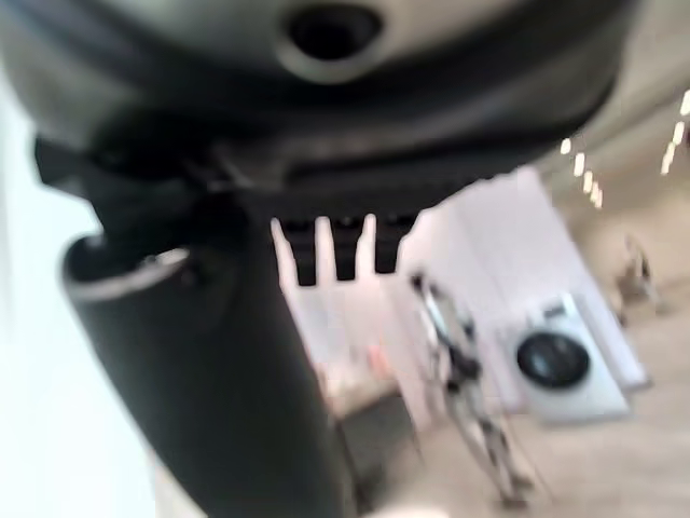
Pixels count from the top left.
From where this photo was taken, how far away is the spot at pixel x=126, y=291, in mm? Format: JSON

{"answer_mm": 52}

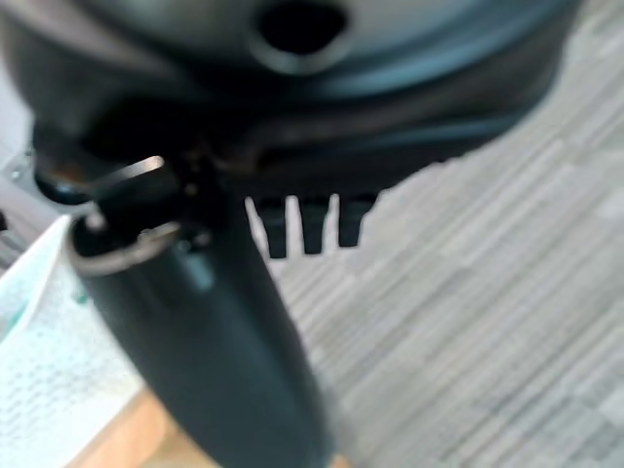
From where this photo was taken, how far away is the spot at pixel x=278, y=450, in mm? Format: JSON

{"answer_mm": 82}

